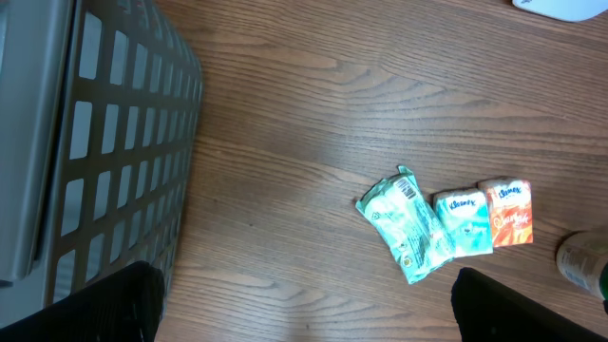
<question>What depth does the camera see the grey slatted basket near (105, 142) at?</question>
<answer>About 15.6 cm from the camera.</answer>
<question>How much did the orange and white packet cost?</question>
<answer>I can't tell its price from the photo.</answer>
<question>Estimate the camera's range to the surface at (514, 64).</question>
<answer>Maybe 35.6 cm.</answer>
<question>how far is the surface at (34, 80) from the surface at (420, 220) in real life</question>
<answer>Approximately 35.0 cm.</answer>
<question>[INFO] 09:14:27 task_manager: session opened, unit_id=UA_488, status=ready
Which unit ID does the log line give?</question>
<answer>UA_488</answer>
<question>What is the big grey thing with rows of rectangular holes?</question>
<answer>A plastic basket</answer>
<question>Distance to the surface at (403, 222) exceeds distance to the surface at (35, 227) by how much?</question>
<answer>Roughly 25.8 cm farther from the camera.</answer>
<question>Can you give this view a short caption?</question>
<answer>Small packets beside a basket on a wooden surface</answer>
